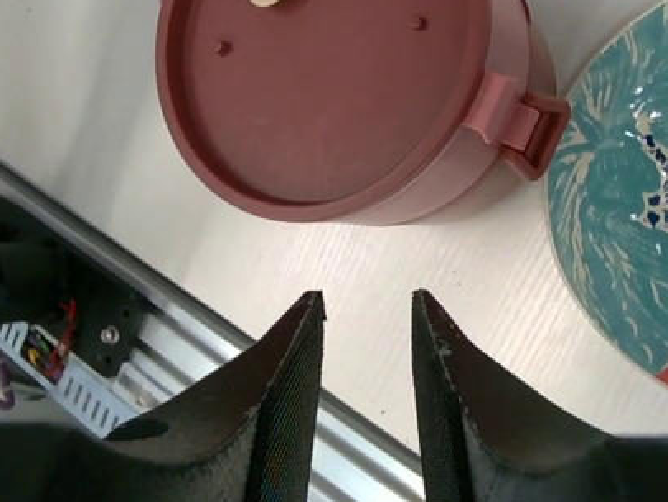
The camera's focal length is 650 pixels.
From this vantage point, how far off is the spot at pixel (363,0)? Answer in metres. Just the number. 0.238
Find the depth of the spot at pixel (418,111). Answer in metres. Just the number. 0.228
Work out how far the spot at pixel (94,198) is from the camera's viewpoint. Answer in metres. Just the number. 0.528
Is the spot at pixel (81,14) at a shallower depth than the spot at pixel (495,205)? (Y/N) N
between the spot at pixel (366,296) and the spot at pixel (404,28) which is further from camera spot at pixel (366,296)
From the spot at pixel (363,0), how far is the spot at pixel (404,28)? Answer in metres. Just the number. 0.021
